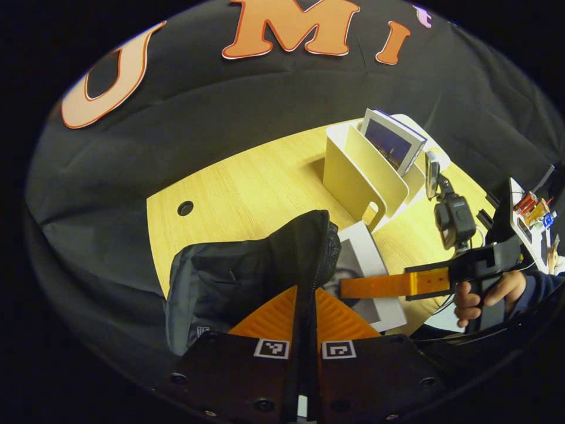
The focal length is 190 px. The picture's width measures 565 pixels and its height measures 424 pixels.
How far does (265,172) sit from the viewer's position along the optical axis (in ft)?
1.87

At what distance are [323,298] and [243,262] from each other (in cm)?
23.4

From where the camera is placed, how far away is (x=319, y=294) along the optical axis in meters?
0.12

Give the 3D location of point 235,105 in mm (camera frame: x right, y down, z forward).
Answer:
(-143, -341, 443)

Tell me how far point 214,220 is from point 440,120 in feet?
4.22

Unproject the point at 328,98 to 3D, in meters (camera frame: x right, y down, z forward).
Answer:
(0.149, -0.466, 0.546)

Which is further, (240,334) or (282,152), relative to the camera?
(282,152)

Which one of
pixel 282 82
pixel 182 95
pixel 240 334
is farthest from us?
pixel 282 82

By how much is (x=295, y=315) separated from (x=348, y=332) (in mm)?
33

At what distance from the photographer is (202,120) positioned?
438 millimetres

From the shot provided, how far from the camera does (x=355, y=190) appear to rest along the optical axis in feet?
1.29

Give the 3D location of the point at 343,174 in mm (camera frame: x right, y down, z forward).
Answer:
(138, -100, 407)

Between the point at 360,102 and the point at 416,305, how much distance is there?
83.6cm

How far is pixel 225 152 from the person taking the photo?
0.58 meters

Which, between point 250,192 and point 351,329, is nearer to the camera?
point 351,329

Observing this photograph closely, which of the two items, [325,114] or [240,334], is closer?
[240,334]

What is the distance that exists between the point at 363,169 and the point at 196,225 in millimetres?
474

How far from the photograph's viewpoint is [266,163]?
23.25 inches

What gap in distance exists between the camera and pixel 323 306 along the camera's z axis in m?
0.10

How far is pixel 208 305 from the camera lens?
292mm

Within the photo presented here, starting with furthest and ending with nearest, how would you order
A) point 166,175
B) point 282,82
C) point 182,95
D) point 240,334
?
point 166,175, point 282,82, point 182,95, point 240,334

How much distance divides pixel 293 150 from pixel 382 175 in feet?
1.11

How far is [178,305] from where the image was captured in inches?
11.13
